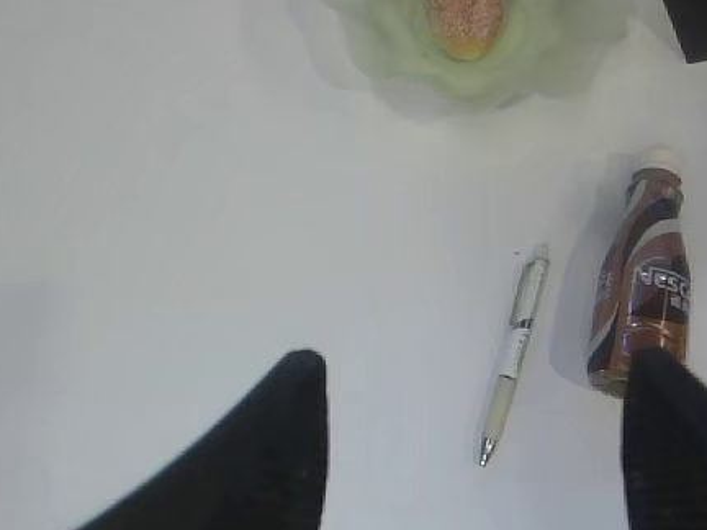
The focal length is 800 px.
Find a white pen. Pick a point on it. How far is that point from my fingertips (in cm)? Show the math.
Where the fingertips would meet: pixel (475, 405), depth: about 12.0 cm
White pen: pixel (534, 273), depth: about 53.3 cm
Ahead = object depth - fingertip depth = 53.3 - 12.0 = 41.3 cm
Right of the fingertips: about 4.7 cm
Down from the fingertips: about 2.2 cm
Total distance = sqrt(ahead^2 + right^2 + down^2) = sqrt(41.3^2 + 4.7^2 + 2.2^2) = 41.6 cm
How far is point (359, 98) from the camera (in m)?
0.589
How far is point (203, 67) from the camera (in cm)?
59.3
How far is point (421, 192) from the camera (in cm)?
56.1
